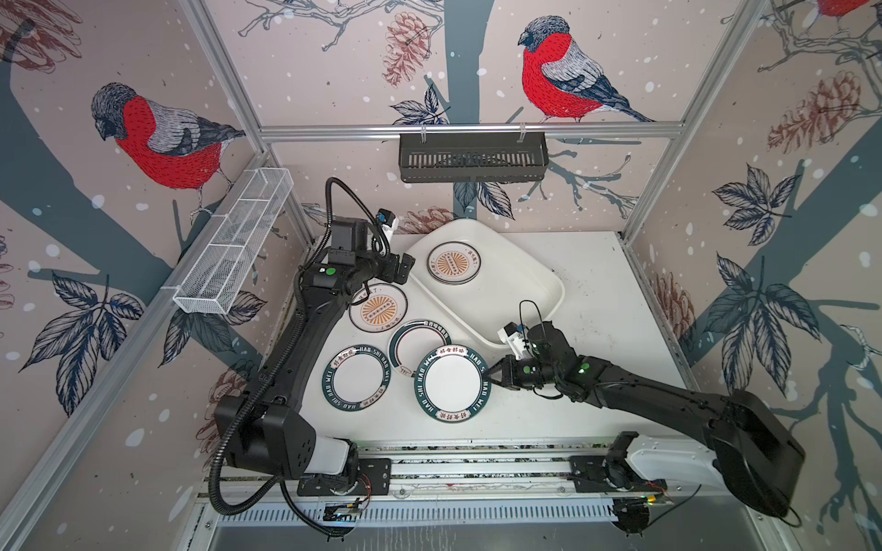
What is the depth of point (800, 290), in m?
0.636
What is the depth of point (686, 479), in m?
0.541
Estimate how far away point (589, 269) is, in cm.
113.1
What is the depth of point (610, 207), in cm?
118.6
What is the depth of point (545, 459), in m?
0.782
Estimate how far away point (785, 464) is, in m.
0.429
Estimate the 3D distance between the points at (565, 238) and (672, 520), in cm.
82.9
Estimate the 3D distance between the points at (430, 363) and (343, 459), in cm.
27.1
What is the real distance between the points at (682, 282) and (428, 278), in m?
0.769
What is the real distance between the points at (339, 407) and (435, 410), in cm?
26.0
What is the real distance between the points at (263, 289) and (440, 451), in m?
0.683
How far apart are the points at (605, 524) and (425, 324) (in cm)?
61.4
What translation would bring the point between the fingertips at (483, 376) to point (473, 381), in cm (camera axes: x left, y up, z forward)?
2.3, -1.1, -0.3
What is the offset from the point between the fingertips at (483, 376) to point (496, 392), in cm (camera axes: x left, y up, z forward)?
-4.2, -6.8, 8.0
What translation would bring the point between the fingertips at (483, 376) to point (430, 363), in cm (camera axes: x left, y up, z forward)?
12.7, 2.2, 2.8
